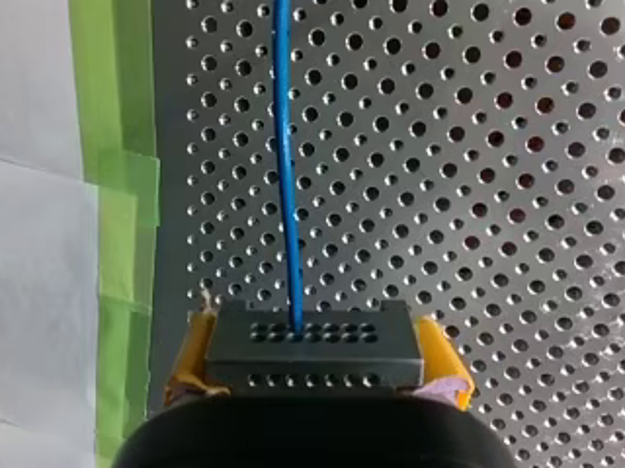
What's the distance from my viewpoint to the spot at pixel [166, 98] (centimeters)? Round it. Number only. 35
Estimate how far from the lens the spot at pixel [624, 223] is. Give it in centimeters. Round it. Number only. 32
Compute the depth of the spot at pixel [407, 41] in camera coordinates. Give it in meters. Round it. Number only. 0.31
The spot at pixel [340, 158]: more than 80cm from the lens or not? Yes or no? no
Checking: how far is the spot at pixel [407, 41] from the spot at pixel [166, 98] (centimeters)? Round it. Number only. 14
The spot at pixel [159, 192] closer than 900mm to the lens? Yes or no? yes
